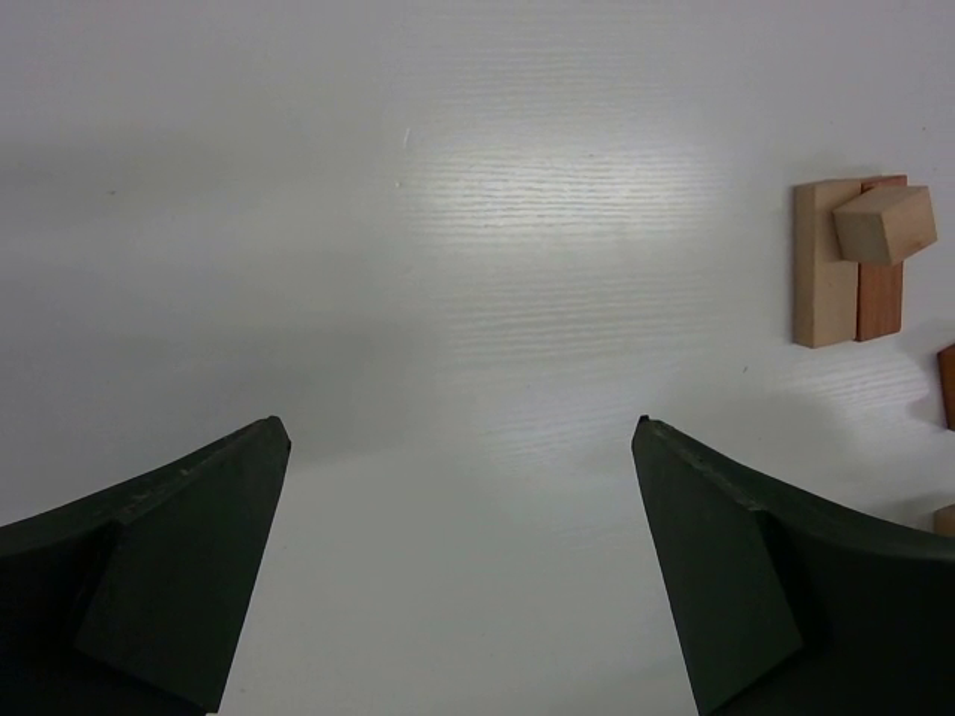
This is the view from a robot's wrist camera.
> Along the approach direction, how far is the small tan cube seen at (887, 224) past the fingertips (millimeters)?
147
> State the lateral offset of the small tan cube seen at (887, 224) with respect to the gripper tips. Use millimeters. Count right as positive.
204
